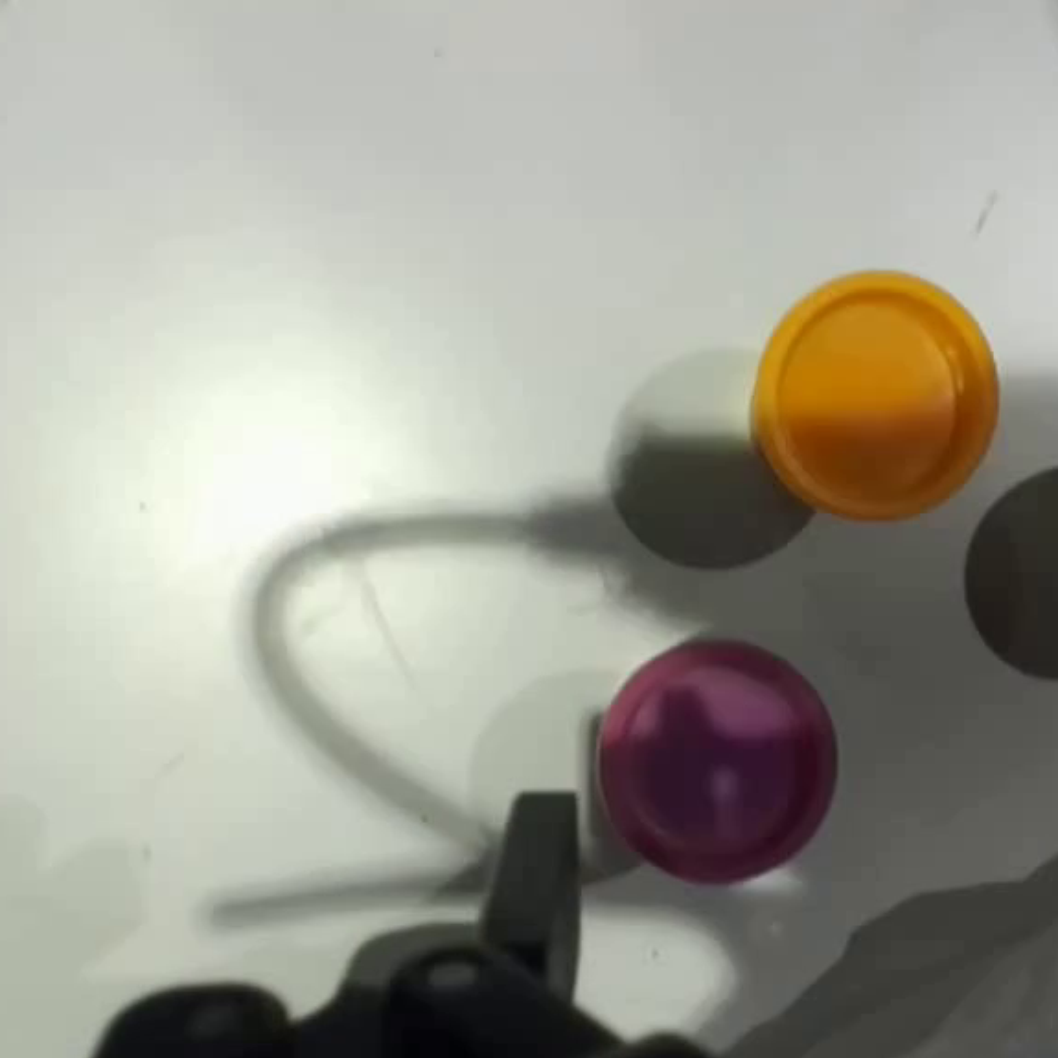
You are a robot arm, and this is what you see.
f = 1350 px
narrower than 4 cm, the pink-lidded tub located at (x=718, y=760)?
No.
